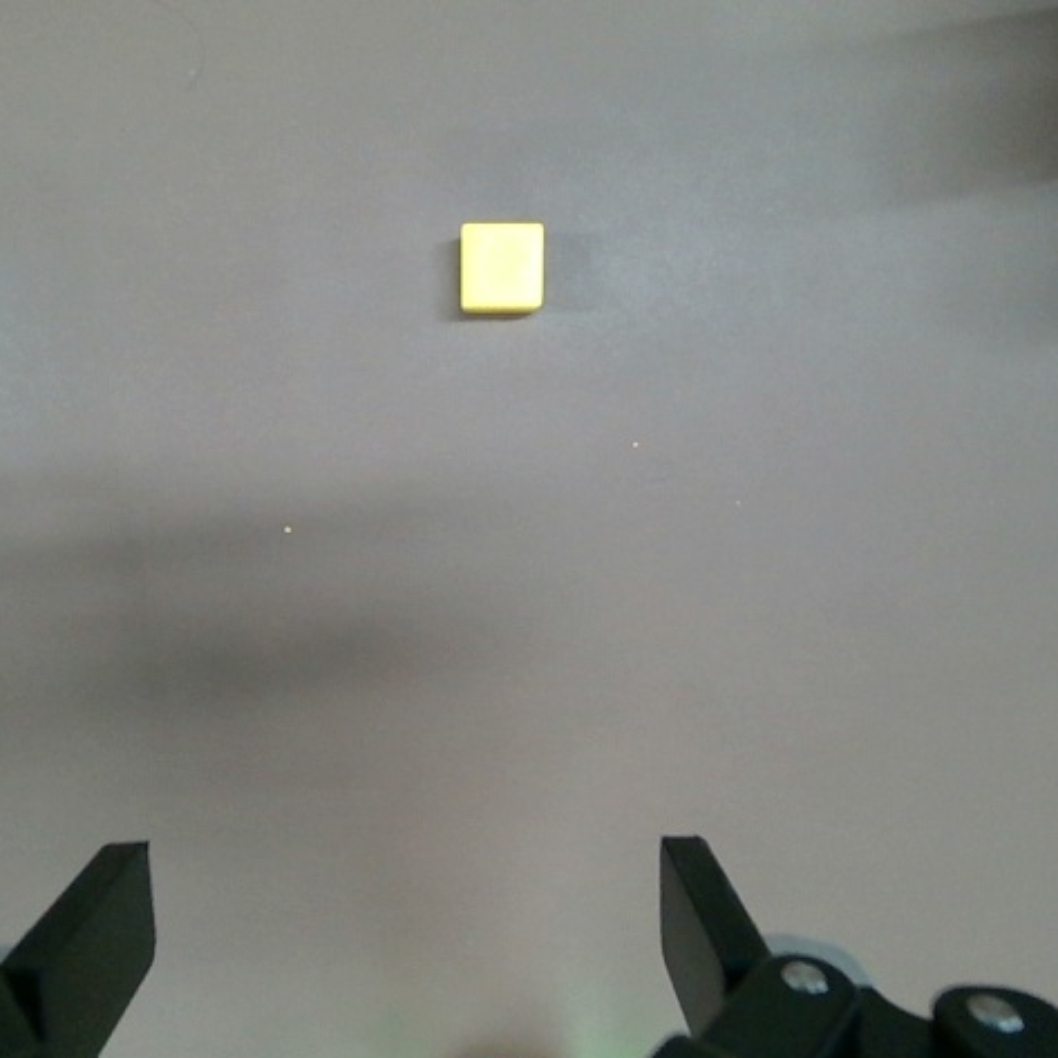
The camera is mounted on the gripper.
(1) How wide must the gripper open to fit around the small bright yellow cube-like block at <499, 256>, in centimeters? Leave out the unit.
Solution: 4.9
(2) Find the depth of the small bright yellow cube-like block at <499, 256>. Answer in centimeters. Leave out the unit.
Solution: 52.1
